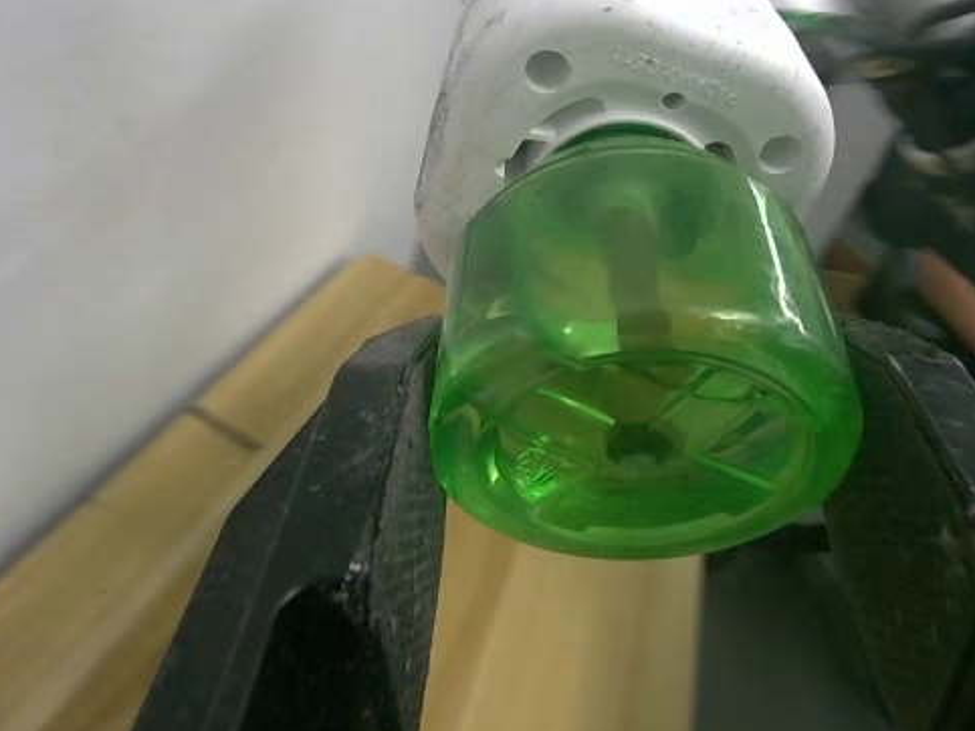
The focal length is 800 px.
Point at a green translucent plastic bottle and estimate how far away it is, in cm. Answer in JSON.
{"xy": [646, 396], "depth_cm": 7.6}
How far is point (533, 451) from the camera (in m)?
0.081
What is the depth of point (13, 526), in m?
0.334
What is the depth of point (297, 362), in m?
0.481
